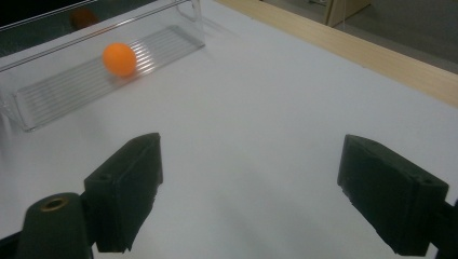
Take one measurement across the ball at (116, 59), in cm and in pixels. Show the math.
Physical size ~ 3.7 cm
Edges: (103, 59), (135, 59)
Size in pixels = 135 - 103 = 32 px
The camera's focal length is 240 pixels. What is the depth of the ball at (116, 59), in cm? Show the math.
Distance from the camera = focal length * physical size / size in pixels = 240 * 3.7 / 32 = 27.8 cm
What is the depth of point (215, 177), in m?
0.21
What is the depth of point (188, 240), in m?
0.18
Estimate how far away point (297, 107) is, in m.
0.26
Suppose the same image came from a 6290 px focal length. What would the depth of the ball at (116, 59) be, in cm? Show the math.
Distance from the camera = focal length * physical size / size in pixels = 6290 * 3.7 / 32 = 727.3 cm
